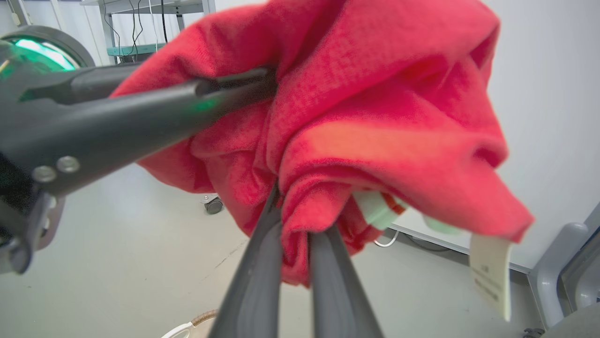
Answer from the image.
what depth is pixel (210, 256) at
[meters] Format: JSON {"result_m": 0.679}
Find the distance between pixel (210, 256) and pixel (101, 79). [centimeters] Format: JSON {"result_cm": 69.8}
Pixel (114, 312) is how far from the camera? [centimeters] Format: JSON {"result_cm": 54.0}
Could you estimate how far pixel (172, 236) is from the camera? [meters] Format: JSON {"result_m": 0.750}
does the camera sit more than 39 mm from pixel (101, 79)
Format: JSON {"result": true}
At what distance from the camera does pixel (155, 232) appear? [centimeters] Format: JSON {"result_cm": 76.7}
